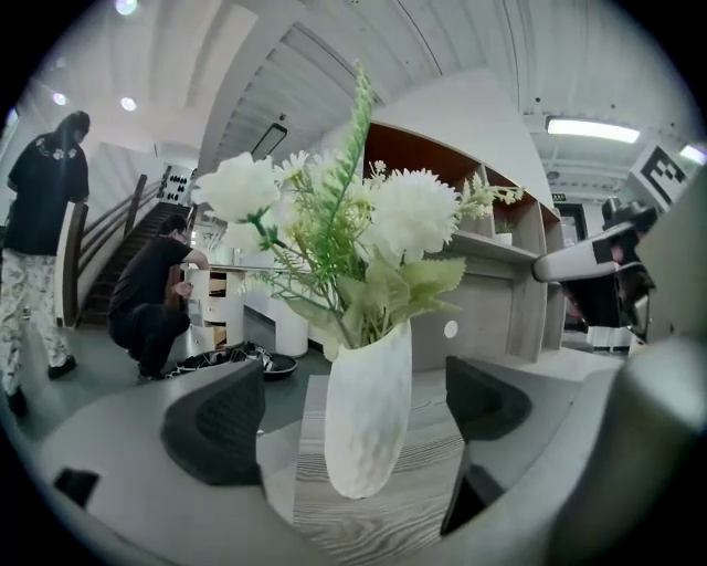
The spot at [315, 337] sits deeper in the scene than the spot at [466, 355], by 38.6 in.
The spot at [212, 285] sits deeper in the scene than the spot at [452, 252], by 29.3 in.
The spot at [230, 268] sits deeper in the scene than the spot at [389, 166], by 33.1 in.
